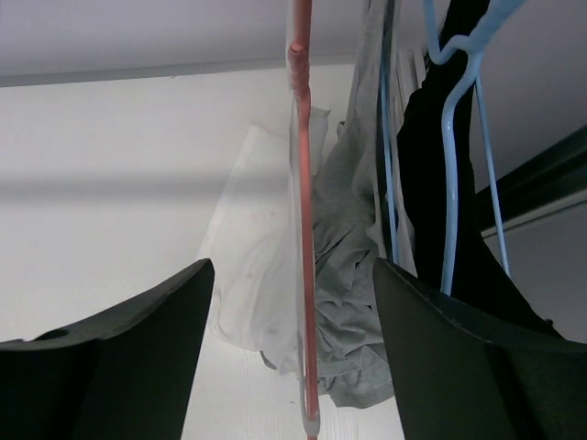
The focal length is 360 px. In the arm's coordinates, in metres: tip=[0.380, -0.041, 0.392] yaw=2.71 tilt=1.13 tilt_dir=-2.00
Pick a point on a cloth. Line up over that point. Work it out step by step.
Cloth: at (353, 368)
Going straight down, the gripper lands at: (300, 300)
Offset right in the picture ≈ 0.071 m
Offset up in the picture ≈ -0.092 m
Picture right, in the arm's axes = (cos(yaw), sin(yaw)) = (cos(2.71), sin(2.71)) = (-0.908, 0.418)
Picture up, in the arm's axes = (-sin(yaw), cos(yaw)) = (-0.418, -0.908)
Move = offset right × picture right + offset up × picture up = 0.071 × (-0.908, 0.418) + (-0.092) × (-0.418, -0.908) = (-0.026, 0.113) m
New position = tip + move = (0.380, -0.041) + (-0.026, 0.113) = (0.354, 0.072) m
Distance to move = √((-0.026)² + 0.113²) = 0.116 m
Already lined up (within 0.02 m)? 0.116 ≥ 0.02, so no
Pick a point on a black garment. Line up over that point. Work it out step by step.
Black garment: at (481, 284)
Going straight down, the gripper lands at: (300, 300)
Offset right in the picture ≈ 0.121 m
Offset up in the picture ≈ -0.002 m
Picture right, in the arm's axes = (cos(yaw), sin(yaw)) = (cos(2.71), sin(2.71)) = (-0.908, 0.418)
Picture up, in the arm's axes = (-sin(yaw), cos(yaw)) = (-0.418, -0.908)
Move = offset right × picture right + offset up × picture up = 0.121 × (-0.908, 0.418) + (-0.002) × (-0.418, -0.908) = (-0.109, 0.052) m
New position = tip + move = (0.380, -0.041) + (-0.109, 0.052) = (0.271, 0.011) m
Distance to move = √((-0.109)² + 0.052²) = 0.121 m
Already lined up (within 0.02 m)? 0.121 ≥ 0.02, so no
